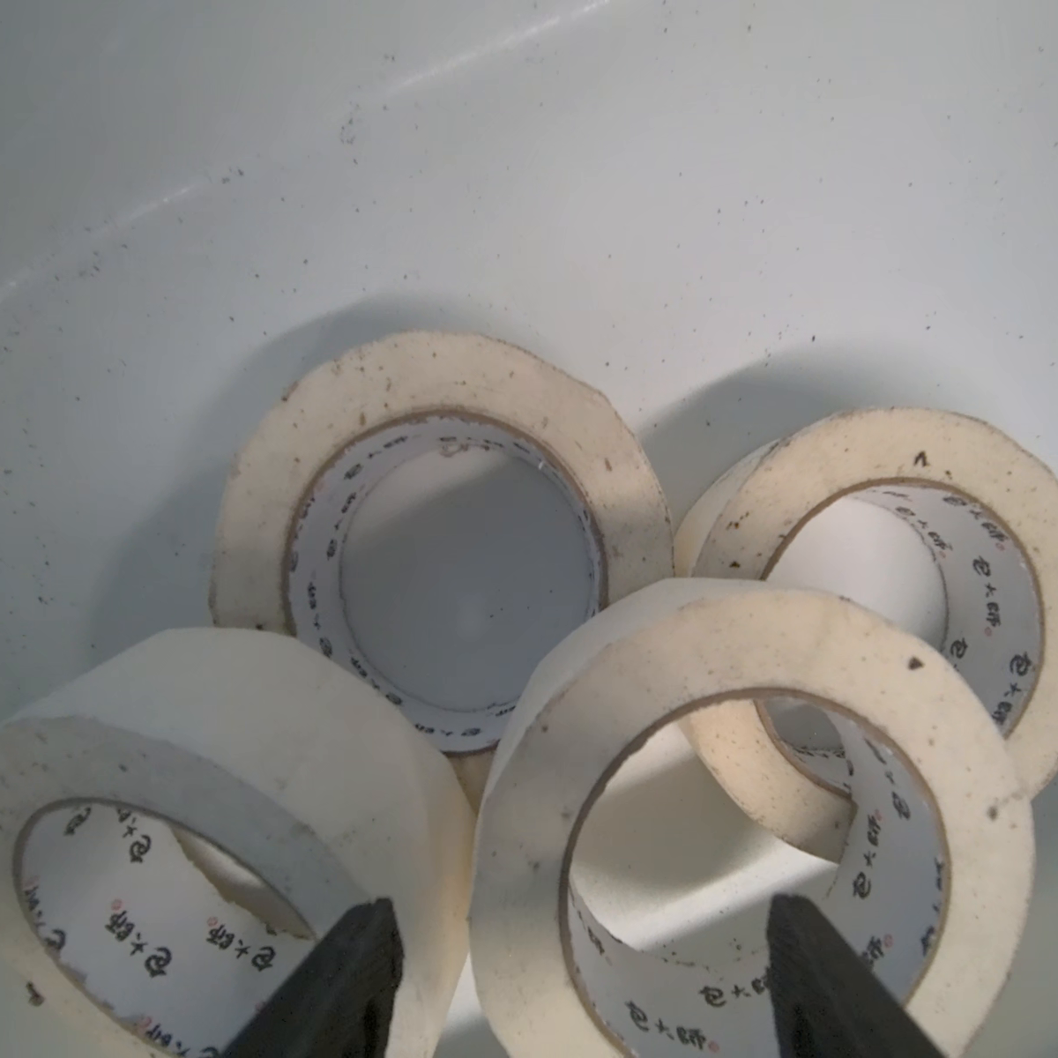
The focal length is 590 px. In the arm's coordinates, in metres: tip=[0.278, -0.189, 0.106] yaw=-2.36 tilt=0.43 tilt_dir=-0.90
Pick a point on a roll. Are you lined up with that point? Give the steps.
Roll: at (219, 743)
Going straight down, the gripper lands at: (585, 832)
Gap right in the picture ≈ -0.066 m
Gap up in the picture ≈ 0.017 m
Picture right, in the arm's axes = (cos(yaw), sin(yaw)) = (cos(-2.36), sin(-2.36)) = (-0.710, -0.704)
Picture up, in the arm's axes = (-sin(yaw), cos(yaw)) = (0.704, -0.710)
Move = gap right * picture right + gap up * picture up = -0.066 * (-0.710, -0.704) + 0.017 * (0.704, -0.710) = (0.059, 0.034) m
New position = tip + move = (0.278, -0.189) + (0.059, 0.034) = (0.337, -0.155) m
Length of the move = sqrt(0.059^2 + 0.034^2) = 0.068 m
Lined up (within 0.02 m)? 0.068 >= 0.02, so no
